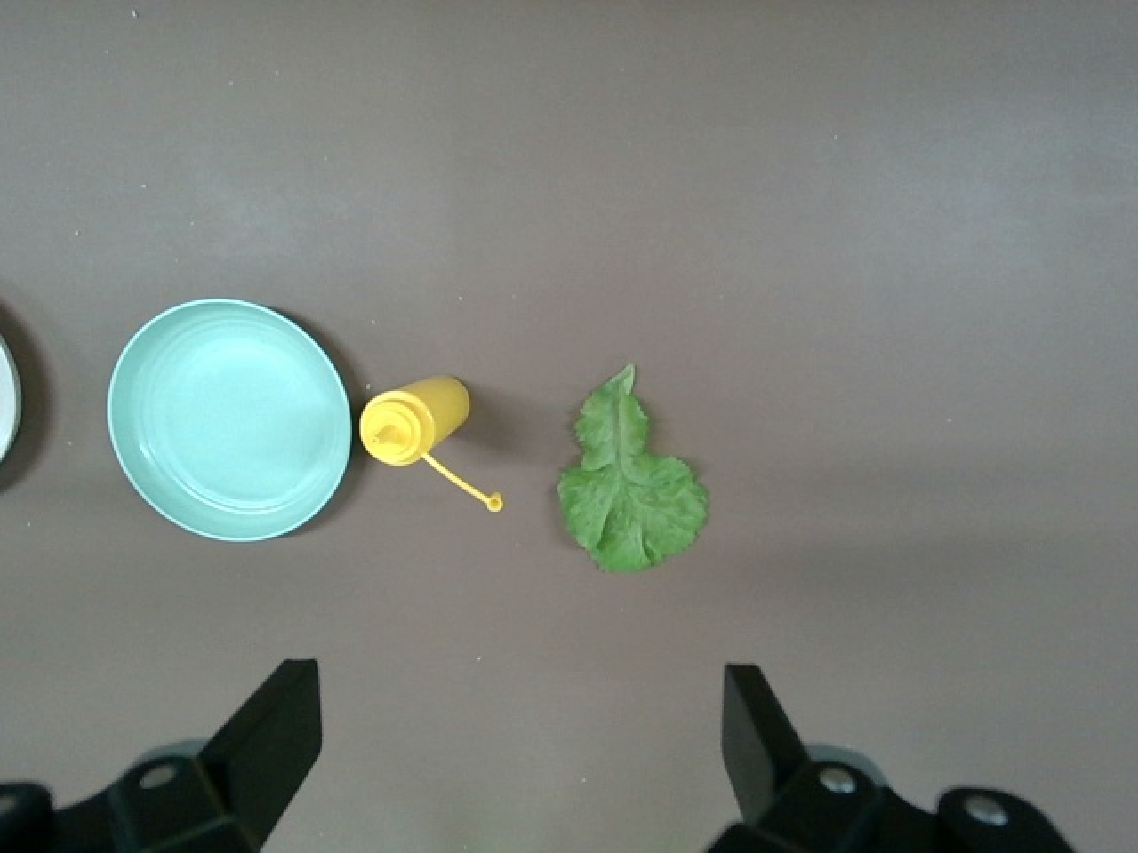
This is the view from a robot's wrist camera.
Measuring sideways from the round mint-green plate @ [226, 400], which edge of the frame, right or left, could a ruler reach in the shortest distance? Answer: left
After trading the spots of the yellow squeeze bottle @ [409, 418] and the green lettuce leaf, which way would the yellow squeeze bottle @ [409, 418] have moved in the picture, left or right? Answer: right
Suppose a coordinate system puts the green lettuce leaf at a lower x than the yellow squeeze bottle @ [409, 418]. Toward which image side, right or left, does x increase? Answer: left
